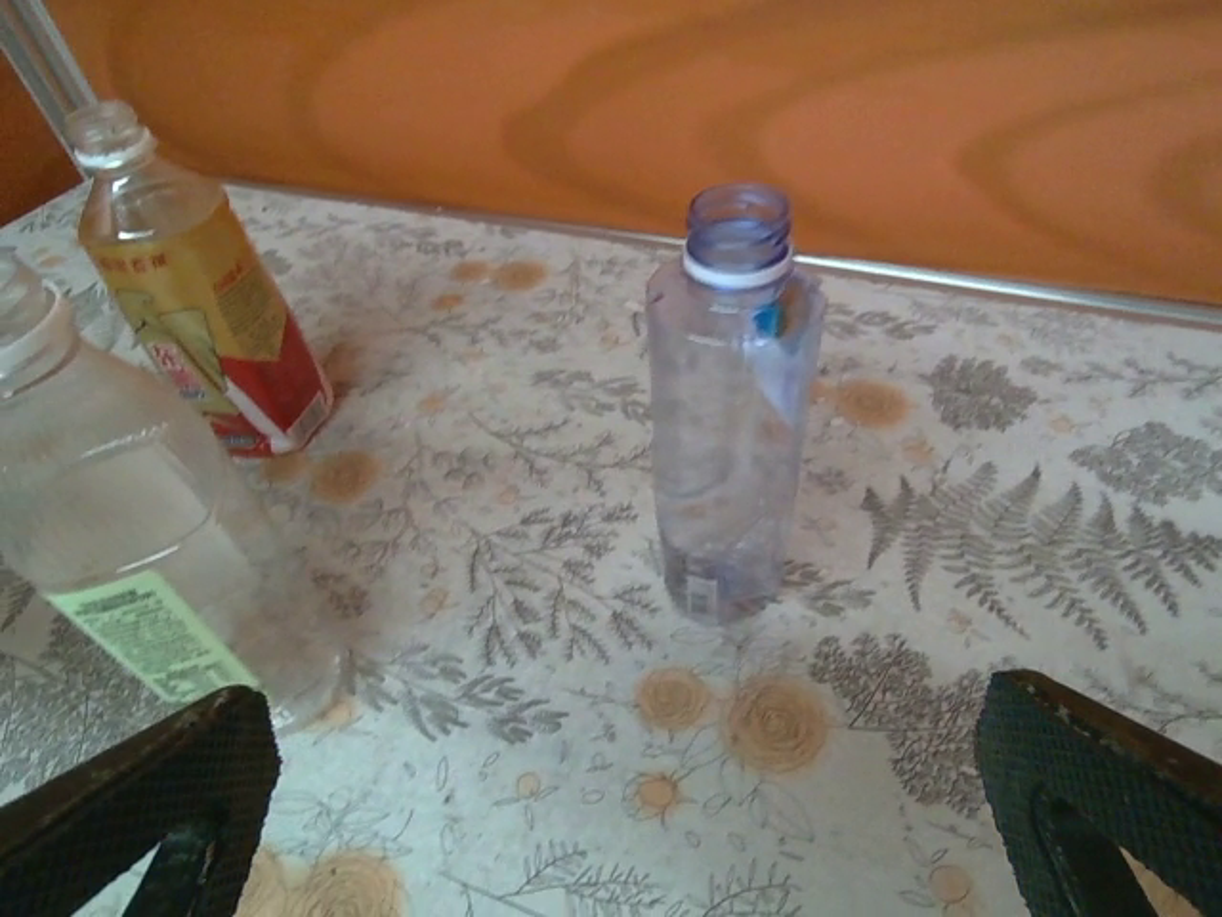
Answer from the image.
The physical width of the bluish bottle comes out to 2 in.
